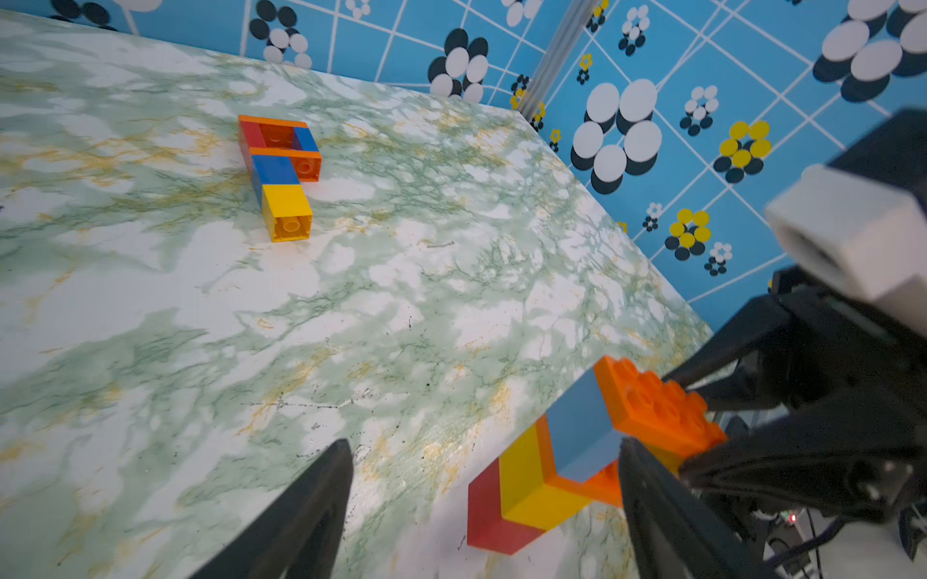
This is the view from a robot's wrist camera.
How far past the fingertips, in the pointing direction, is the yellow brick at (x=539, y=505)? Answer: Roughly 36 millimetres.
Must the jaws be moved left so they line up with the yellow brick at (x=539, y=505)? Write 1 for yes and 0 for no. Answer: 0
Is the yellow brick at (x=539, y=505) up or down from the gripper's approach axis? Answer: Down.
